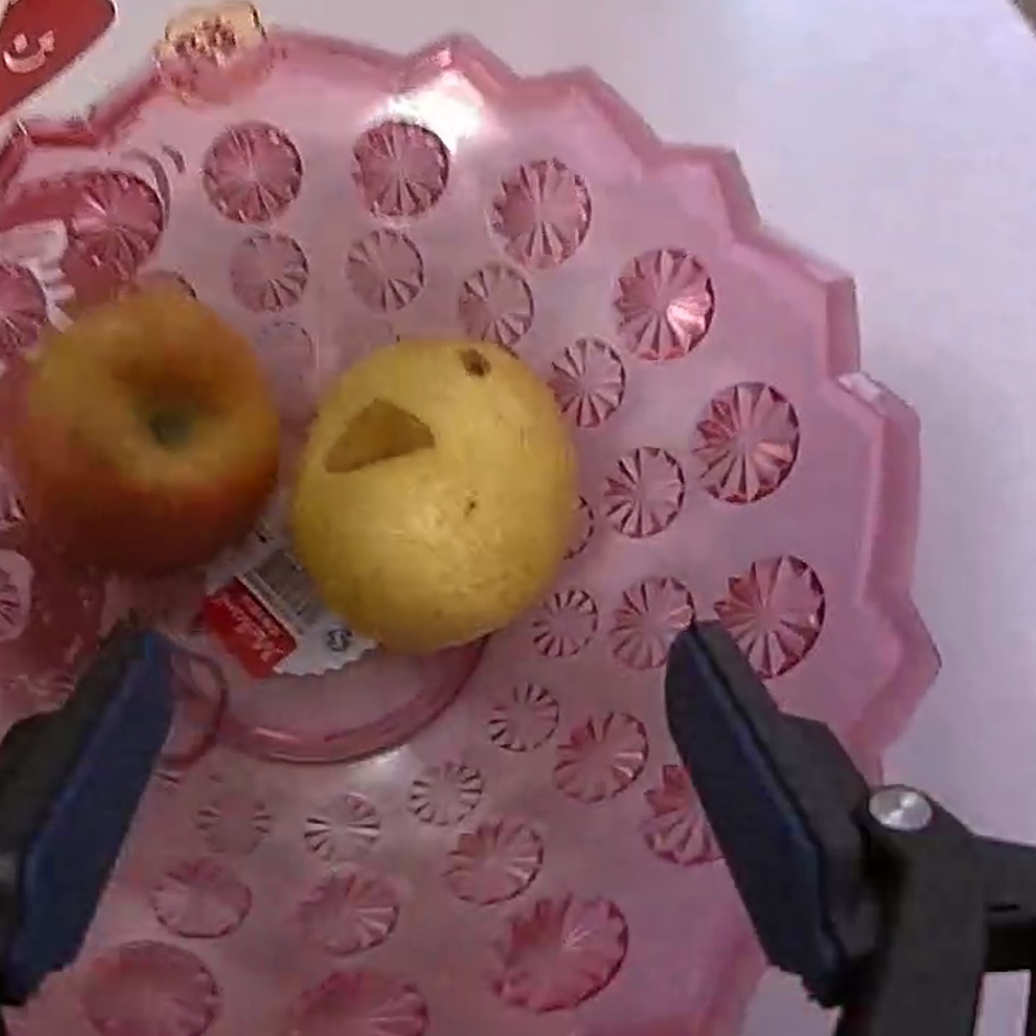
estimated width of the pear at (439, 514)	7 cm
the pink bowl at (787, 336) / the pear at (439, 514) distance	9 cm
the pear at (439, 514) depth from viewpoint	17 cm
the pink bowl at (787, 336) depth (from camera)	19 cm
